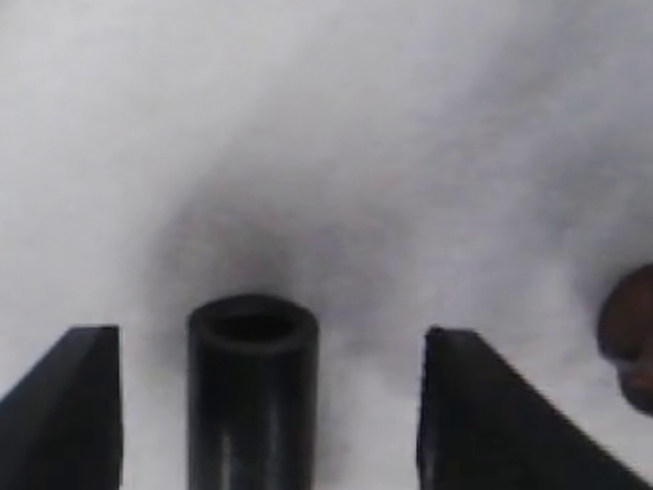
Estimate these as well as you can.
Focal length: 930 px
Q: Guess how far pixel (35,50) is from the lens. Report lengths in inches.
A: 4.7 inches
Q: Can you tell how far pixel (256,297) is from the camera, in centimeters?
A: 13.1 centimeters
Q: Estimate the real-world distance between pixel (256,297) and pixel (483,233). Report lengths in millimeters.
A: 32 millimeters
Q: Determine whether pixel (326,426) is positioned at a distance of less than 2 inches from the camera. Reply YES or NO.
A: NO
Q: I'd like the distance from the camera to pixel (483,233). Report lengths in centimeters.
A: 12.6 centimeters
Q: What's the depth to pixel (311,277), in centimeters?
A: 13.0 centimeters
